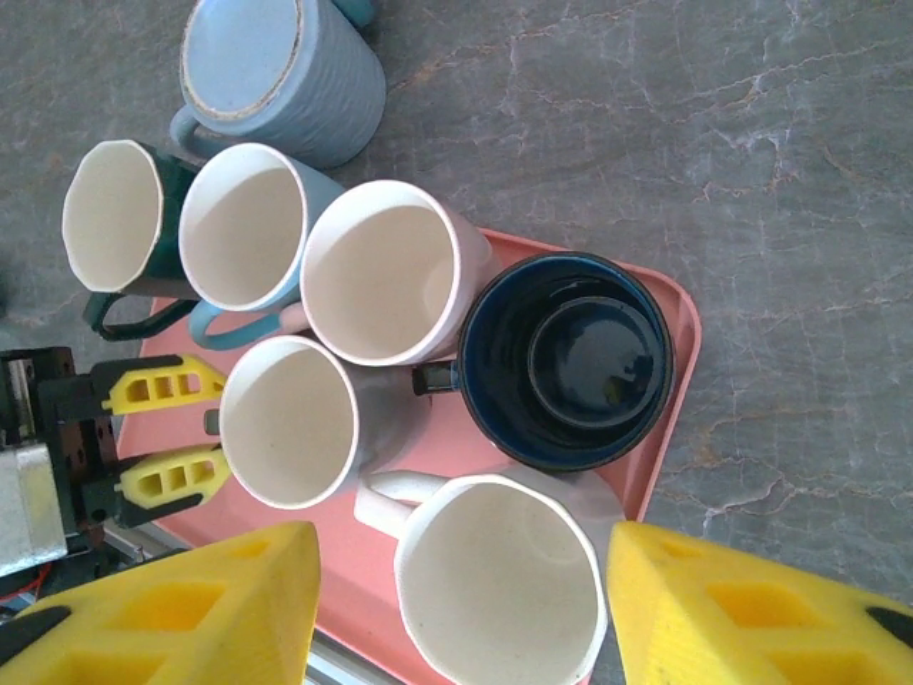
Operator: Which way, right or left, would the blue mug at (254, 200) travel in the picture if someone kicked it straight at the handle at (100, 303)?
Robot: left
Operator: If objects were handed over in order from the top of the image to the bottom, which of the white mug at (308, 420) or the handle would be handed over last?
Robot: the white mug
Operator: Hand placement for shoving the handle away from the gripper: left or right side of it, from the camera's view?
Robot: right
Operator: If the image is read out row by row starting from the top, is the white mug at (308, 420) reached after the handle?
Robot: yes
